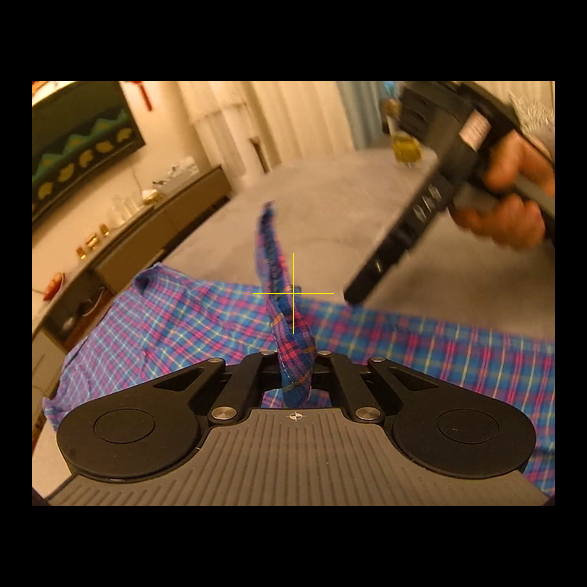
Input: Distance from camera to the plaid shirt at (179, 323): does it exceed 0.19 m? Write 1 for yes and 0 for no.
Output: 1
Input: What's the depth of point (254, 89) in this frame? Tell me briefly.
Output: I'd estimate 1.55 m.
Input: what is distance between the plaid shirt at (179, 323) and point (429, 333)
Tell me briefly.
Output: Straight line: 0.27 m.
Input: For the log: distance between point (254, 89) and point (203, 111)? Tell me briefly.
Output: approx 0.47 m
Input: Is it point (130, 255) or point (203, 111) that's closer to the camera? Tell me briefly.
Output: Going with point (130, 255).
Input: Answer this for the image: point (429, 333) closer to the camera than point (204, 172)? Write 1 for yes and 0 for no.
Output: 1
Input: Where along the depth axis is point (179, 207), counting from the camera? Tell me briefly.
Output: 1.47 m.
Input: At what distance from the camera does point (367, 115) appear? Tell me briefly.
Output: I'd estimate 1.49 m.
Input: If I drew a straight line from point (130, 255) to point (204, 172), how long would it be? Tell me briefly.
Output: They're about 0.89 m apart.
